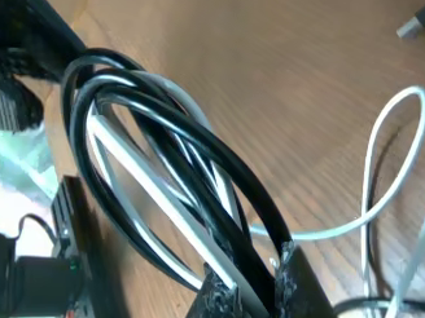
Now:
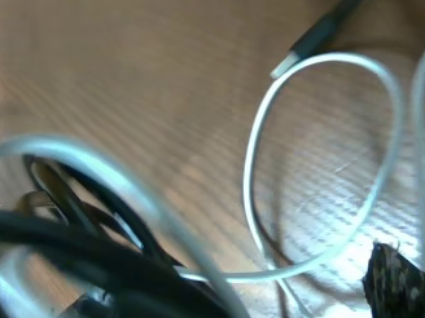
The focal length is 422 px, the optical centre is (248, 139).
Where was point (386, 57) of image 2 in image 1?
out of view
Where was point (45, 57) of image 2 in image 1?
[209, 79]
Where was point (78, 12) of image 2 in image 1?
[247, 49]
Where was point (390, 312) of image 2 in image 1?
on the gripper
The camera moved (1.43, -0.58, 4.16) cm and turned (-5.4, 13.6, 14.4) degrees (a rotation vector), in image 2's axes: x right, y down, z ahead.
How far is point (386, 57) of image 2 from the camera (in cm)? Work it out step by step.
Same point in image 1: out of view, so can't triangulate
Depth by eye ~ 16.0 cm
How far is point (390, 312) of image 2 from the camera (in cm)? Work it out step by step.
Same point in image 1: it moves with the camera, so can't triangulate
Depth by eye ~ 7.4 cm
